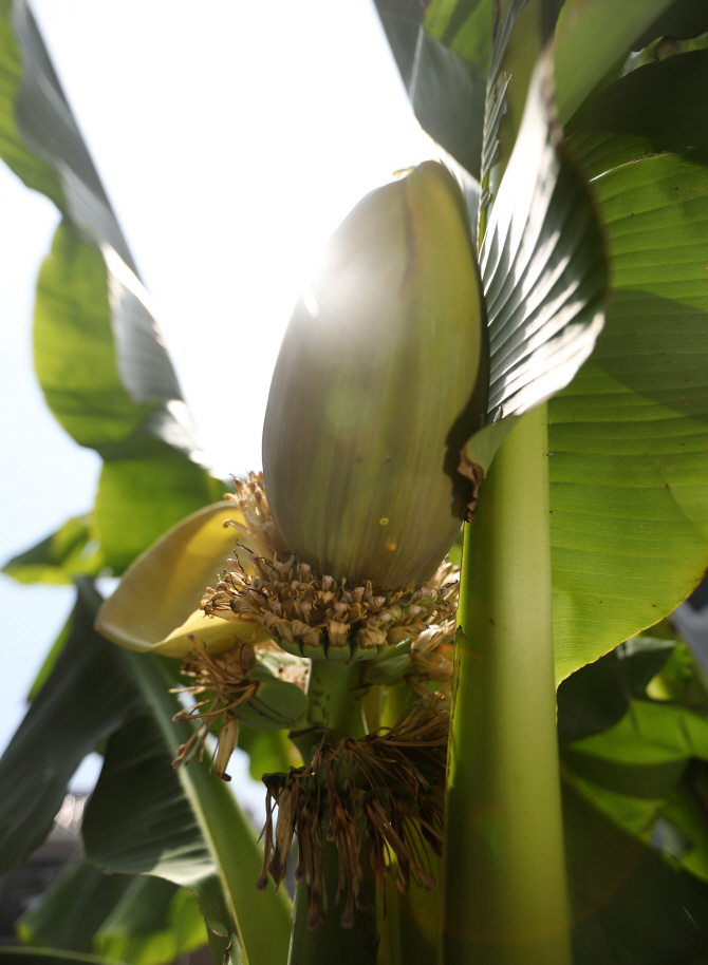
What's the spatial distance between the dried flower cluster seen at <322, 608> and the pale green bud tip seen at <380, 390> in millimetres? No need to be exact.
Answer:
107 millimeters
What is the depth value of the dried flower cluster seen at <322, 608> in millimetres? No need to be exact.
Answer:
349 millimeters
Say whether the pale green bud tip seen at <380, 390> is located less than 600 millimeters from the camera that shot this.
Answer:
yes
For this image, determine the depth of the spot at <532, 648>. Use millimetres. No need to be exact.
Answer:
333 millimeters
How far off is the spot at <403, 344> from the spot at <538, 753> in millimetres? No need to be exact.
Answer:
189 millimeters
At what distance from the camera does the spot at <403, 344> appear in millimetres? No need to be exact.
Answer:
318 millimeters
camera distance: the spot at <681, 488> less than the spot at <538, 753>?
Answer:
no
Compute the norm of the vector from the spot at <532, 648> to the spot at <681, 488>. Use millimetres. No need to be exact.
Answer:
129 millimeters
